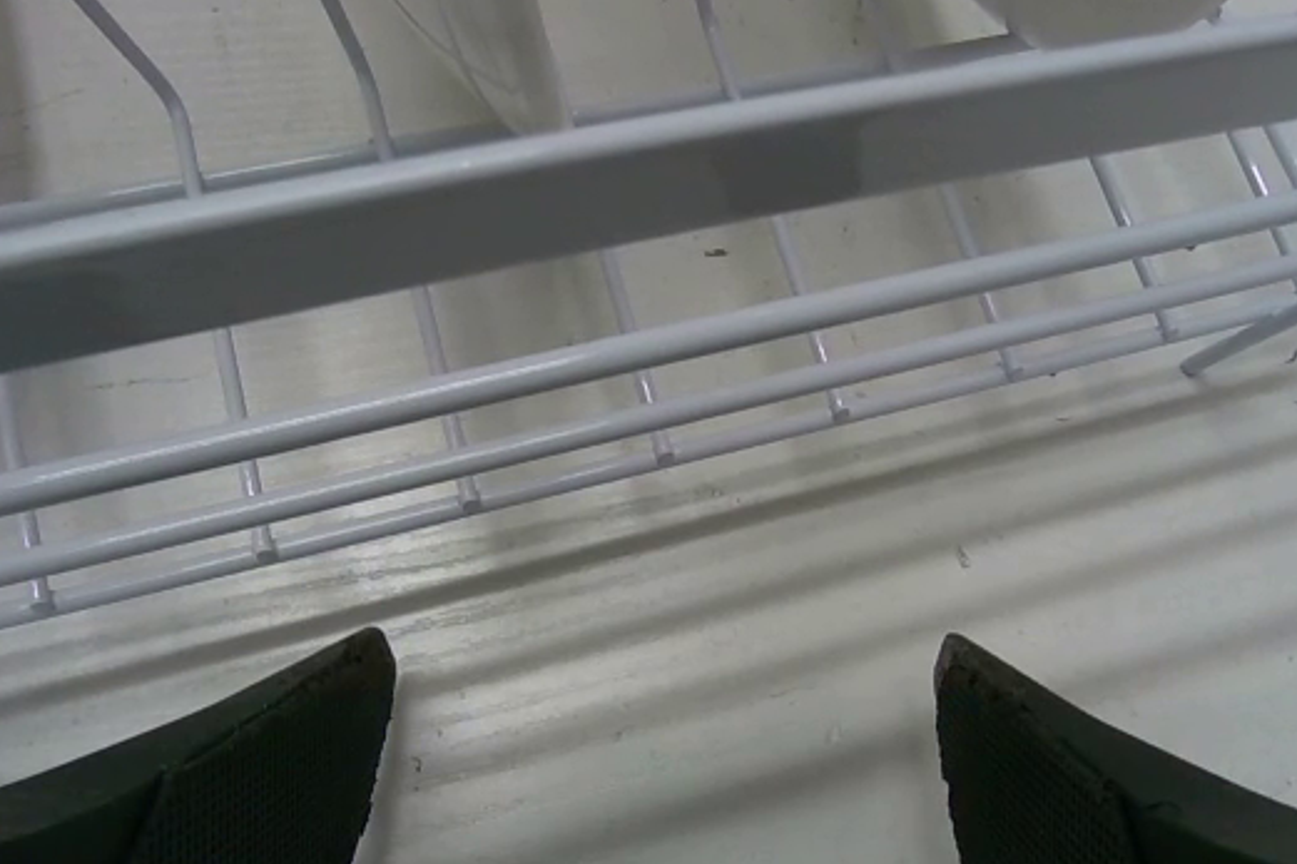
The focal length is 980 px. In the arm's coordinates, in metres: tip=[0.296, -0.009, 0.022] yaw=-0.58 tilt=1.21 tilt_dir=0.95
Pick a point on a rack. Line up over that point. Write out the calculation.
Rack: at (38, 280)
Spot straight below the gripper: (652, 675)
Offset right in the image ≈ -0.049 m
Offset up in the image ≈ 0.006 m
Image right, in the arm's axes = (cos(yaw), sin(yaw)) = (cos(-0.58), sin(-0.58)) = (0.836, -0.548)
Image up, in the arm's axes = (-sin(yaw), cos(yaw)) = (0.548, 0.836)
Move = offset right · image right + offset up · image up = -0.049 · (0.836, -0.548) + 0.006 · (0.548, 0.836) = (-0.038, 0.032) m
New position = tip + move = (0.296, -0.009) + (-0.038, 0.032) = (0.258, 0.023) m
Distance to move = √((-0.038)² + 0.032²) = 0.050 m
Lined up before moving (within 0.02 m)? 0.050 ≥ 0.02, so no
